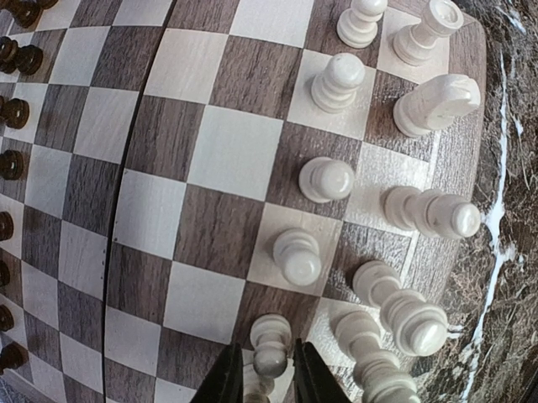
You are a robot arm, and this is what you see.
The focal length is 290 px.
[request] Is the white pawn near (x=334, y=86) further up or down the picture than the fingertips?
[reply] In the picture, the white pawn near (x=334, y=86) appears further up.
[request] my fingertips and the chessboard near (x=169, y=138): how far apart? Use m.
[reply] roughly 0.088 metres
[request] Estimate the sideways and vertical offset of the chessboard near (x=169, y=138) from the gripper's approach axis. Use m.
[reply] The sideways and vertical offset from the gripper's axis to the chessboard near (x=169, y=138) is 0.038 metres left and 0.067 metres up.
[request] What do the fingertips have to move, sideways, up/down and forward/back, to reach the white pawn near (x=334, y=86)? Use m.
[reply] Go 0.019 metres right, 0.086 metres up and 0.025 metres forward.
